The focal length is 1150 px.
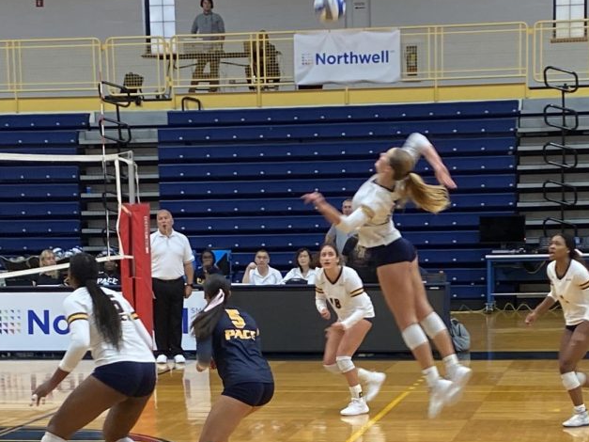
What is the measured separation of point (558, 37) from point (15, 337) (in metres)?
12.6

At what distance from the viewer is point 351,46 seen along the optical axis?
20.1m

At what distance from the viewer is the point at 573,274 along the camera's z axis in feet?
32.9

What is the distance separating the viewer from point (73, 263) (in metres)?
6.74

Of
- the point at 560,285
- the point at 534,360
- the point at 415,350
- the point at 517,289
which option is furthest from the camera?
the point at 517,289

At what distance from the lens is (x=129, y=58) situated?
2383 centimetres

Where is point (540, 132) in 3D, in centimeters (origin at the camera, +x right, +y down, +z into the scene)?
(439, -158, 2076)

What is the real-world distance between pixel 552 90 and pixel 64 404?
16477 mm

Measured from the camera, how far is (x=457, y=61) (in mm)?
22991

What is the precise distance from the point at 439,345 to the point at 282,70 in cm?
1474

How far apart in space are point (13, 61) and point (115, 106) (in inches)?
142

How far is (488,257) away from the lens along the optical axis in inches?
760

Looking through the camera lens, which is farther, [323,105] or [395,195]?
[323,105]

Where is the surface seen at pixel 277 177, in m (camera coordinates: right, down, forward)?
(-0.31, -0.79, 21.09)

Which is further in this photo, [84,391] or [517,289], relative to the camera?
[517,289]

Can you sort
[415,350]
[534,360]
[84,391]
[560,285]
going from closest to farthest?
1. [84,391]
2. [415,350]
3. [560,285]
4. [534,360]

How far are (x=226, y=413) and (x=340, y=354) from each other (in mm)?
3826

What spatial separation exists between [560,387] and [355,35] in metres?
9.53

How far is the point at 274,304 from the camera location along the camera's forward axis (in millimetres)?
15096

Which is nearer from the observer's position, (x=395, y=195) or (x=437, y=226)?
(x=395, y=195)

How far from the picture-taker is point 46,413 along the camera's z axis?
11016 millimetres

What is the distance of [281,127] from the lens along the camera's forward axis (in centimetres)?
2123

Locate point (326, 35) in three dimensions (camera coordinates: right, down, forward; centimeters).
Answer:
(55, -318, 1998)
